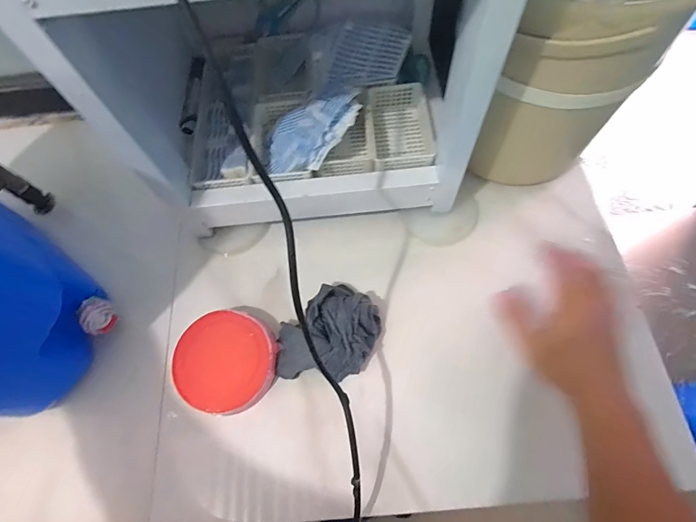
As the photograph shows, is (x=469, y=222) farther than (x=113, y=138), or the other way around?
(x=469, y=222)

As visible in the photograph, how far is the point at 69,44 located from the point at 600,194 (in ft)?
6.700

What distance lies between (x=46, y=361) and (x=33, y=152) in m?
0.402

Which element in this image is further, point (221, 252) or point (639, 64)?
point (221, 252)

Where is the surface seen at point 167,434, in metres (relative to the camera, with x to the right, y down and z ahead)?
(-0.208, 0.200, 0.431)

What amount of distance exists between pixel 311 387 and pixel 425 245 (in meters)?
0.239

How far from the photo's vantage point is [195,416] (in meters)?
0.433

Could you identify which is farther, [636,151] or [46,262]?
[636,151]

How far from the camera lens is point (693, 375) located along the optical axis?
907mm

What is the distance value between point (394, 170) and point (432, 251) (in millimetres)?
126

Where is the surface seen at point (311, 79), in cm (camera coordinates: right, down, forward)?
(-5.1, -25.5, 52.8)

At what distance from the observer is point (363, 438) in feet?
1.422

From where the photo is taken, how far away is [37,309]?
40.3 centimetres

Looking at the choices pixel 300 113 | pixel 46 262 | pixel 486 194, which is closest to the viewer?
pixel 46 262

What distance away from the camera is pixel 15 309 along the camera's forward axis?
382 mm

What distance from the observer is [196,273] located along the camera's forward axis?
1.697 ft

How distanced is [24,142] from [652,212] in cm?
205.9

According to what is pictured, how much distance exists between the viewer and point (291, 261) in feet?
0.973

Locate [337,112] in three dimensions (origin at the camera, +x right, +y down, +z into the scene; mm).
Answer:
(-13, -179, 449)

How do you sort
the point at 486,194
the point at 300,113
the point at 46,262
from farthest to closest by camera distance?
the point at 486,194
the point at 300,113
the point at 46,262

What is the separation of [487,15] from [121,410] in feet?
1.837

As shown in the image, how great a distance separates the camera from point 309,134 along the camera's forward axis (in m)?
0.465

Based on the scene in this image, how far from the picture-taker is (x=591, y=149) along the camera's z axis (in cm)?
199.2
